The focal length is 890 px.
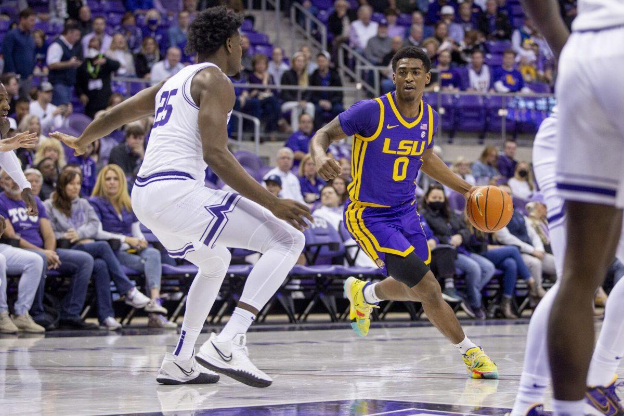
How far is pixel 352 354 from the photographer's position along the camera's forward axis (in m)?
6.70

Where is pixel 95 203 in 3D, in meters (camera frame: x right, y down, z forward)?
(-2.30, -0.05, 9.48)

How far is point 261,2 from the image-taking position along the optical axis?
1745 centimetres

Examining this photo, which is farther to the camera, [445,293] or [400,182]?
[445,293]

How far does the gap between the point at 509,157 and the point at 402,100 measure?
8.94 m

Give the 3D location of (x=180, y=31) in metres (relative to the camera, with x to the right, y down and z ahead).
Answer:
(-2.15, -2.87, 14.51)

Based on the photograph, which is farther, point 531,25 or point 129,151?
point 531,25

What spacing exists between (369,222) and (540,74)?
1221cm

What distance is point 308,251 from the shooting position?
10.4 meters

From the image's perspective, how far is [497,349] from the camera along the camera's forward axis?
23.1 ft

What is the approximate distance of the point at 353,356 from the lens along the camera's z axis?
649 cm

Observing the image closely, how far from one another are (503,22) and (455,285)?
8894mm

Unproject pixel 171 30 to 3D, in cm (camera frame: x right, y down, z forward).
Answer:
(-227, -287, 1438)

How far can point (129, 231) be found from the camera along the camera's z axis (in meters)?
9.63

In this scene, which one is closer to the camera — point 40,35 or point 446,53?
point 40,35

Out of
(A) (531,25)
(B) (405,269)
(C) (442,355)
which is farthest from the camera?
(A) (531,25)

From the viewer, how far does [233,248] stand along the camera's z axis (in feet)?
33.8

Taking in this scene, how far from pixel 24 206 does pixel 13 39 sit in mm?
4086

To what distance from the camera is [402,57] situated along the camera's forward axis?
19.3 feet

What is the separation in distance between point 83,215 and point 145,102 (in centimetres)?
449

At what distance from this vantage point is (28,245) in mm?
8742

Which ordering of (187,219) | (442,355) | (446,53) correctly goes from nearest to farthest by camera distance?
(187,219)
(442,355)
(446,53)

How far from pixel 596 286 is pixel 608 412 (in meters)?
1.18
